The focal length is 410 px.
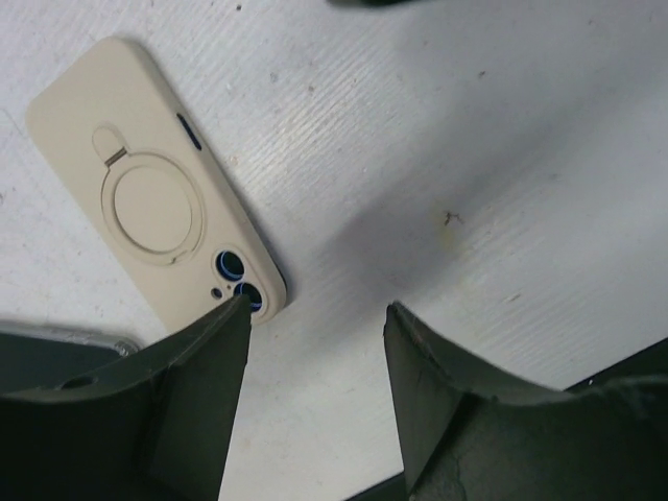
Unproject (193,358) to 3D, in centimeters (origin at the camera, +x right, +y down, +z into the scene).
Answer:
(-3.0, 2.2, 8.8)

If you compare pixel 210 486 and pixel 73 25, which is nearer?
pixel 210 486

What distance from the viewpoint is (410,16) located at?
0.532 feet

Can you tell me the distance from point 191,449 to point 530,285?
6.36 inches

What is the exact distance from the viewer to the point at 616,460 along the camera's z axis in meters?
0.033

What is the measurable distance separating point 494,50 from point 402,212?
0.075 meters

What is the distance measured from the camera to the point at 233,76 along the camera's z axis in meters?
0.183

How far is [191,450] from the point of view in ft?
0.288

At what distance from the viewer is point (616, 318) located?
187mm

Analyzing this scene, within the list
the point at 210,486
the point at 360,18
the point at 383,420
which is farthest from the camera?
the point at 383,420

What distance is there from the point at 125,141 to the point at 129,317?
0.102 meters

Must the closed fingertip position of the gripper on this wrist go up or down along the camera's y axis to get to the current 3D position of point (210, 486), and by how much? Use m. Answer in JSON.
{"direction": "down", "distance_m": 0.041}

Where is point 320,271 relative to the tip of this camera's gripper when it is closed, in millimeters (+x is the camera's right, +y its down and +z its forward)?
(0, -9, 58)

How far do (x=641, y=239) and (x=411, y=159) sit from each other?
4.08 inches

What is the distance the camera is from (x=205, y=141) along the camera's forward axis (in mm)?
197

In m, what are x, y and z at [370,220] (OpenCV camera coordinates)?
(0.018, -0.016, 0.193)

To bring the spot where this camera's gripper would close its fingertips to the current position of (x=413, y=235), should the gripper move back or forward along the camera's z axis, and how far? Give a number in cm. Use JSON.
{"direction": "forward", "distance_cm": 4.2}

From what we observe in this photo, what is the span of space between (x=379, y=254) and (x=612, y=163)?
104mm

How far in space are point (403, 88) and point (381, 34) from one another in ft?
0.075

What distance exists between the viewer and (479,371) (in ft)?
0.268

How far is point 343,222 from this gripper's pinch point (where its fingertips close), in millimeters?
58

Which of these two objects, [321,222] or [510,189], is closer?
[510,189]

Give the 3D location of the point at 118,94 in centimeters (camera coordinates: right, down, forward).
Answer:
(-10.2, -7.7, 19.4)

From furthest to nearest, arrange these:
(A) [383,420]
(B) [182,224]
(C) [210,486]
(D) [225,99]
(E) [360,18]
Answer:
(A) [383,420]
(B) [182,224]
(D) [225,99]
(E) [360,18]
(C) [210,486]

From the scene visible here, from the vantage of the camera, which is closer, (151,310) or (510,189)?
(510,189)

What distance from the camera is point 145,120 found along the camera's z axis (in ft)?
0.645

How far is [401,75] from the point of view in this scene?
17.0 centimetres
